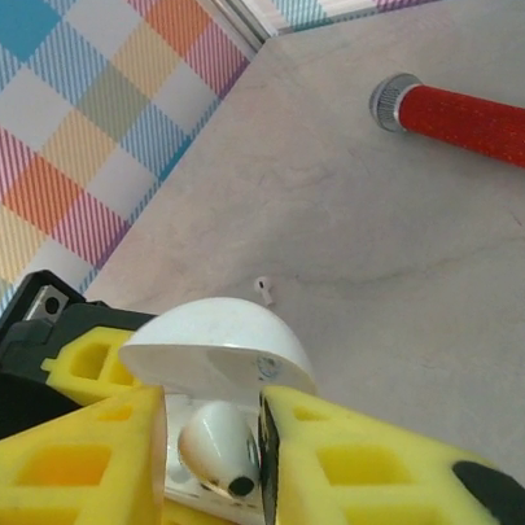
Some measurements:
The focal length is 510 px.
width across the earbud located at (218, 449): 17 millimeters
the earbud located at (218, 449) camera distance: 93 millimeters
